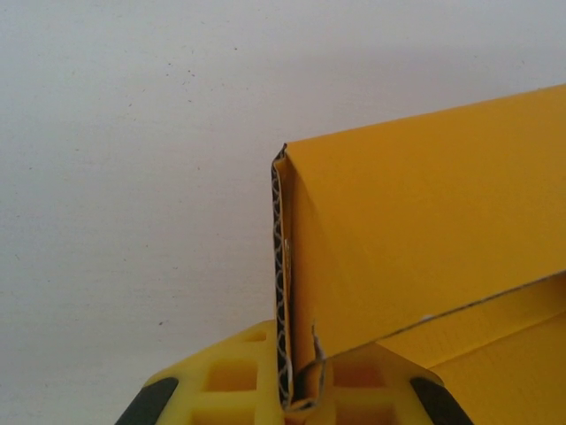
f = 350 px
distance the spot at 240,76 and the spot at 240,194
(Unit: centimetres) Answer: 6 cm
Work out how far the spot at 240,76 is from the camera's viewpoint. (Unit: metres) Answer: 0.17 m
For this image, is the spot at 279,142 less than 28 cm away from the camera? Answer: yes
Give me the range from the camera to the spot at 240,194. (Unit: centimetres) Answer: 16 cm
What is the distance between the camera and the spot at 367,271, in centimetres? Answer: 6 cm
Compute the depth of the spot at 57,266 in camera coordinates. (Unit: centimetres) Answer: 14 cm
